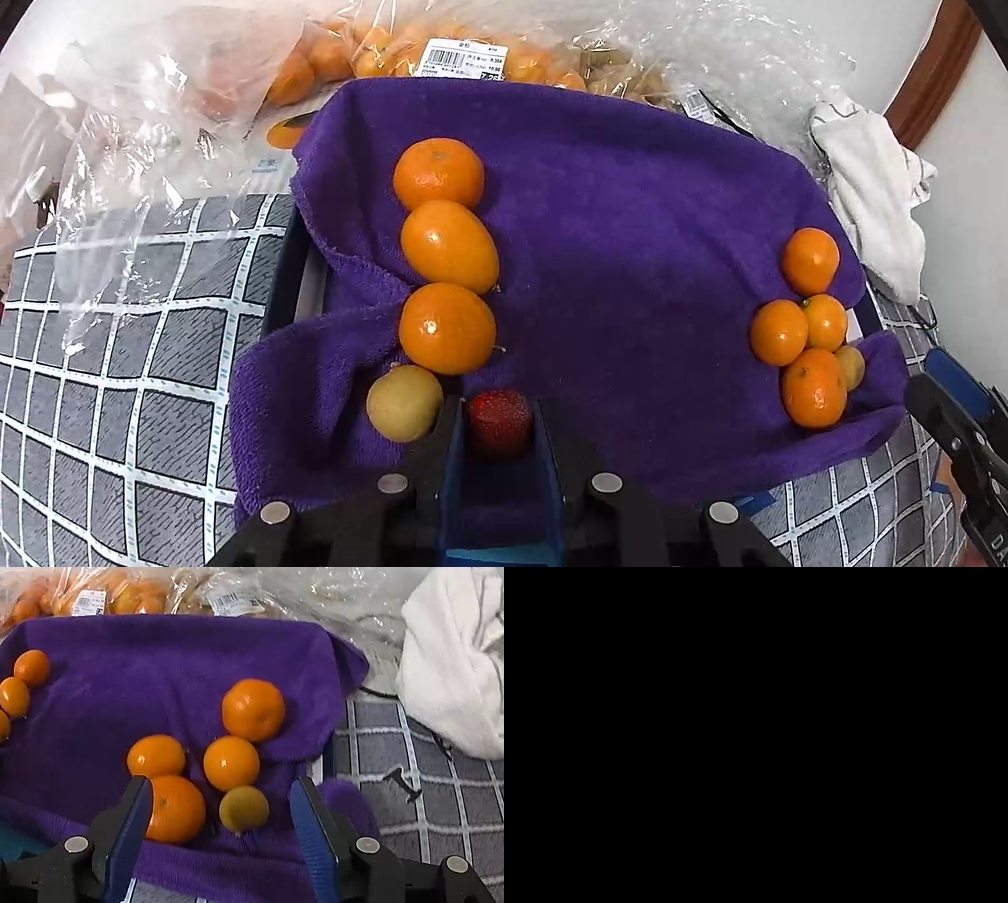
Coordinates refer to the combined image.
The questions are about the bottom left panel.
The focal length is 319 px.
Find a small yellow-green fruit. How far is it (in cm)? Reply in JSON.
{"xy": [244, 807], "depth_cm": 16.3}
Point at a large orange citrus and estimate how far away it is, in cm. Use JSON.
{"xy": [175, 808], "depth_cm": 16.0}
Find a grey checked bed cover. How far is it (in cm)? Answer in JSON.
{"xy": [448, 816], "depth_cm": 16.3}
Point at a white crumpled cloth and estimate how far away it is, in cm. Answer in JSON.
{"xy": [469, 651], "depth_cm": 17.4}
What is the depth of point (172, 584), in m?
0.359
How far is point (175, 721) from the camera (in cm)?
23.7
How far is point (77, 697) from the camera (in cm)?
26.4
